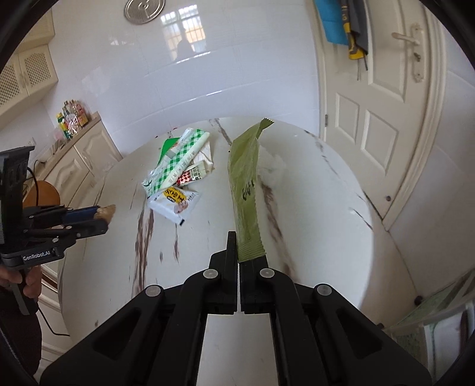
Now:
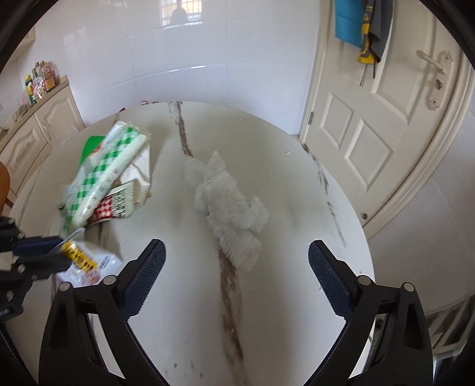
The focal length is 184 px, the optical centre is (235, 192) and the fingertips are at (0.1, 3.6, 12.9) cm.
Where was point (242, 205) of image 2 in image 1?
[270, 158]
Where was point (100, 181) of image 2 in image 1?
[183, 159]
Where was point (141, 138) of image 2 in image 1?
[207, 134]
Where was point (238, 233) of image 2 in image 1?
[269, 172]
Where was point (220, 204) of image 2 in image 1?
[258, 158]
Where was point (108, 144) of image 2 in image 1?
[183, 140]
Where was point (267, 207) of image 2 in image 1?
[285, 162]
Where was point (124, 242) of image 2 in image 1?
[201, 192]
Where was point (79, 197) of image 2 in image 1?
[166, 171]
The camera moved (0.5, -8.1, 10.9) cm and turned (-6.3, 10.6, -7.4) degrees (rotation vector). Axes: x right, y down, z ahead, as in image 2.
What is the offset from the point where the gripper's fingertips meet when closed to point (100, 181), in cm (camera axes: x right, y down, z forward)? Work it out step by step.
In image 1: (183, 159)
Lens distortion: noticeable, but triangulation still works here
With the camera's turn undone = (183, 159) rotated by (6.3, -10.6, 7.4) degrees = (148, 125)
Parallax in y = 125 - 181 = -56 px
Pixels from centre = 125 - 192 = -67 px
Depth = (focal length · move down - pixels from centre · move ahead) / parallax = (184 · (-8.1) - (-67) · 10.9) / (-56) = (-1490.4 - (-730.3)) / (-56) = -760.1 / (-56) = 13.6 cm
Right of the camera ≈ -12.4 cm
Down from the camera ≈ -1.0 cm
Offset = (right, down, depth) - fingertips = (-12.4, -1.0, 13.6) - (0.1, 3.6, 12.9) = (-12.5, -4.6, 0.7) cm
Between the fingers? no
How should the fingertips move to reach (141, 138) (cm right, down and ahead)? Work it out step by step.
In image 1: (207, 134)
Lens distortion: too large to triangulate
Depth by eye ≈ 14.9 cm
Right of the camera ≈ -8.7 cm
Down from the camera ≈ -5.0 cm
Offset = (right, down, depth) - fingertips = (-8.7, -5.0, 14.9) - (0.1, 3.6, 12.9) = (-8.8, -8.6, 2.0) cm
Between the fingers? no
